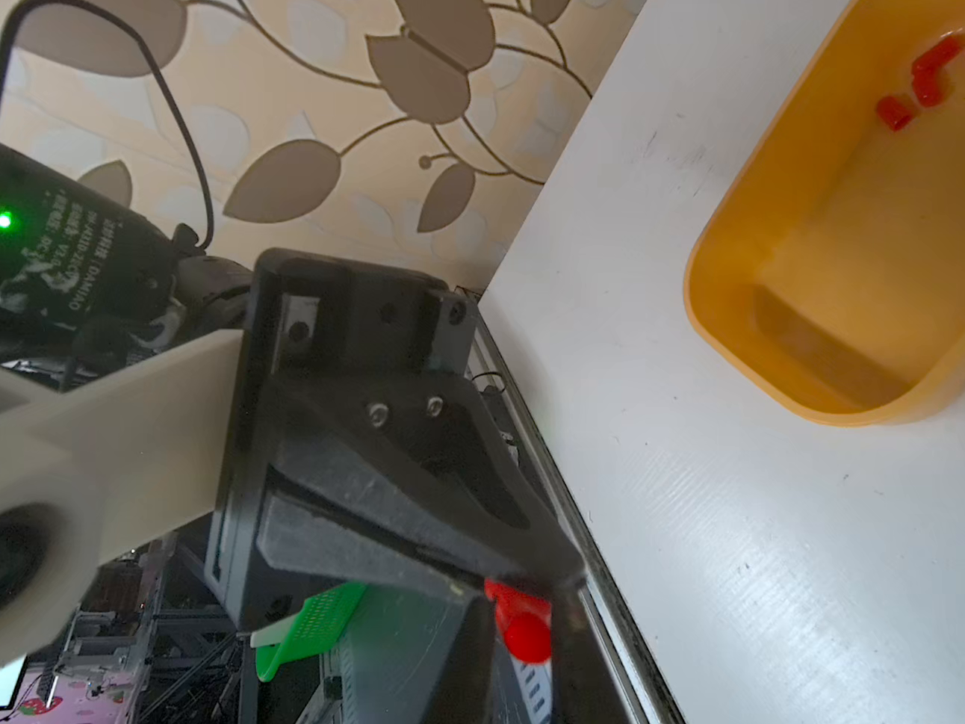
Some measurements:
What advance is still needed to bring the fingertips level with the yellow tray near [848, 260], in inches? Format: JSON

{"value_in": 9.9}

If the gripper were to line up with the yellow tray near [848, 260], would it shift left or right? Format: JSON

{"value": "right"}

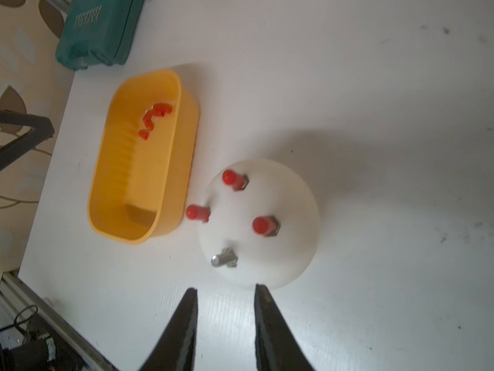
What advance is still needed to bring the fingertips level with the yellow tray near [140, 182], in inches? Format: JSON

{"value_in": 11.2}

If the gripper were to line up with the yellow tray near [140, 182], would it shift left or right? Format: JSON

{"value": "left"}

